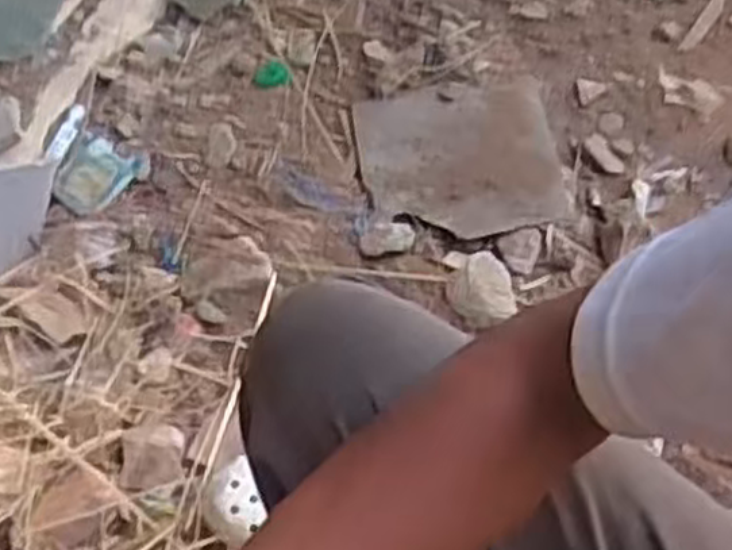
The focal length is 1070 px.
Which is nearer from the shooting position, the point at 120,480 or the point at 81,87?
the point at 120,480

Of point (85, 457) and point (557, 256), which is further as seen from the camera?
point (557, 256)

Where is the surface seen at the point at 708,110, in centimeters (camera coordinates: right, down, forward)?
(39.2, -18.9, 120.6)

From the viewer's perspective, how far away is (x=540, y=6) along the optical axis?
1.293 meters

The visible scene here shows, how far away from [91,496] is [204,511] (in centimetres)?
12.3

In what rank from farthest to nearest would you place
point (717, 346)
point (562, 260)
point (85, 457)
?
point (562, 260)
point (85, 457)
point (717, 346)

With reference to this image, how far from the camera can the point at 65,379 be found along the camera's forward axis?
1.037 m

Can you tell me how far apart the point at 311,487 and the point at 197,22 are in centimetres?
97.8

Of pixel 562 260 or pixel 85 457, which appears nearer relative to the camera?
pixel 85 457

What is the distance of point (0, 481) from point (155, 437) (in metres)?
0.139

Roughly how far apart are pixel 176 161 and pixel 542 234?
1.339ft

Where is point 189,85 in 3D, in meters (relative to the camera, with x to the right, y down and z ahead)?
(-0.202, -0.217, 1.237)

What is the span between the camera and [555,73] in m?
1.232

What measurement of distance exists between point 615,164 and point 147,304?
524 mm

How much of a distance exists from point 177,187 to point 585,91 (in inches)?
18.63

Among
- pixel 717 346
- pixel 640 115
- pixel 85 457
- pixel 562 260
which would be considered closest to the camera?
pixel 717 346

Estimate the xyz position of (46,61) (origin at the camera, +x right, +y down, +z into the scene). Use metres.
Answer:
(-0.370, -0.248, 1.258)

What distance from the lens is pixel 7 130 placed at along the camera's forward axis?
116.8cm

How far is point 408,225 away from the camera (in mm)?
1134

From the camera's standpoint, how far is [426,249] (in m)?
1.122

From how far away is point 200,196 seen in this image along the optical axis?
1.160 meters

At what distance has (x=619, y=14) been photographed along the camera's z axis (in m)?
1.293

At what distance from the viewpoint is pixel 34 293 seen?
108.0cm
